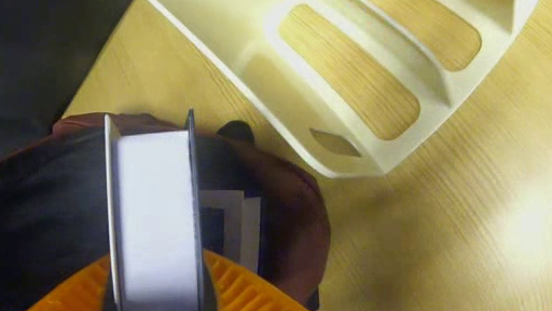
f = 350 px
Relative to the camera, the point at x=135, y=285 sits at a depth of 11.4 cm.
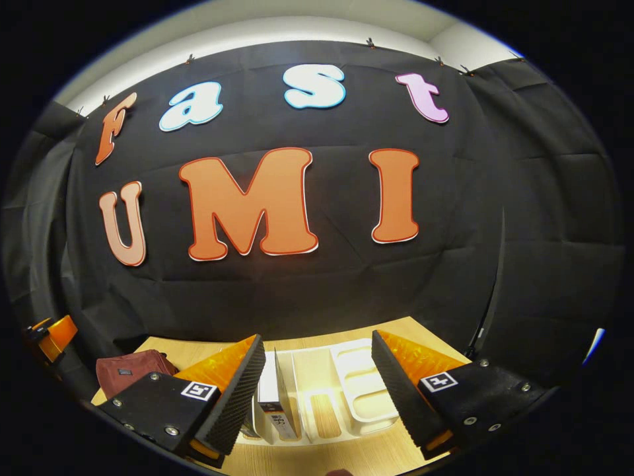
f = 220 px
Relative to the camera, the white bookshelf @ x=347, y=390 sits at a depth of 27.8 cm.
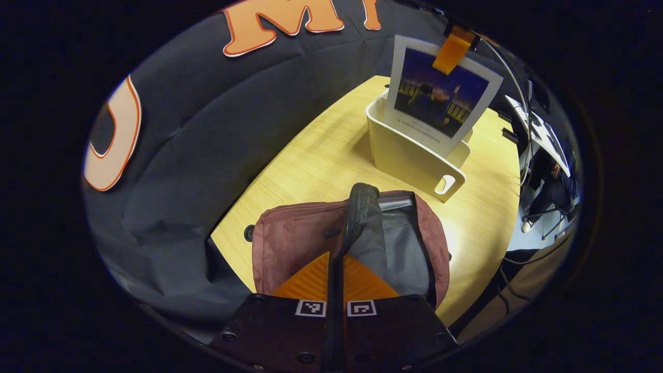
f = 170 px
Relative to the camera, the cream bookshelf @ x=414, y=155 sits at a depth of 28.5 cm.
